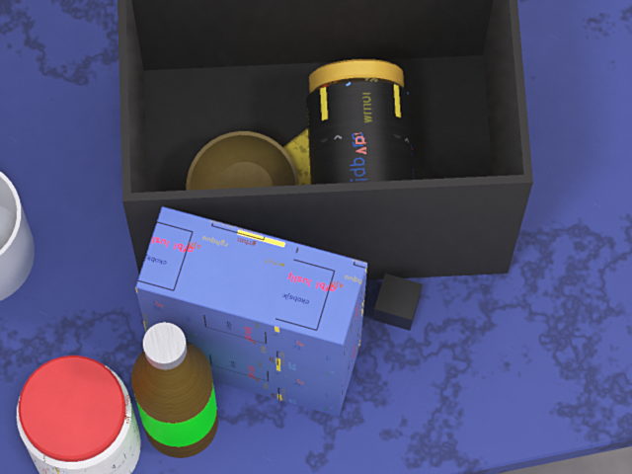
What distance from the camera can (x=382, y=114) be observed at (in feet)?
5.896

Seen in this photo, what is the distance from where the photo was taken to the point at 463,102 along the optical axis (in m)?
1.922

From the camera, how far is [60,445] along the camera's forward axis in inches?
66.76

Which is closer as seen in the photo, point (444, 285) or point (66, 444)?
point (66, 444)

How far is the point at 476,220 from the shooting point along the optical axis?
5.723ft

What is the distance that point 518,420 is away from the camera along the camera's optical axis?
6.029 ft

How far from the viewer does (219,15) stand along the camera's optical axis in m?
1.830

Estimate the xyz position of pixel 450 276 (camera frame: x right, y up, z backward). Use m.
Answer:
(0.111, -0.032, -1.875)

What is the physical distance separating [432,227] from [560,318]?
17.3 cm

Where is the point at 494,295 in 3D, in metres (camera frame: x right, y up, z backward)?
(0.146, -0.048, -1.871)

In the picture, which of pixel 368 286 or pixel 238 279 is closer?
pixel 238 279

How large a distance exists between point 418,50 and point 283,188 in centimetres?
30.1

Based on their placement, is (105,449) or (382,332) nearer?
(105,449)

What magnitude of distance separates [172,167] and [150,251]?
0.831 ft

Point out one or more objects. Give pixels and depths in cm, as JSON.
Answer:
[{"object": "box", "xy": [257, 307], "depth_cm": 164.5}]

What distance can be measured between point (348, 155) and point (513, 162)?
0.133 meters

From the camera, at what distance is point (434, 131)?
75.32 inches

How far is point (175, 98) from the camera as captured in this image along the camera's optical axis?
1922 mm
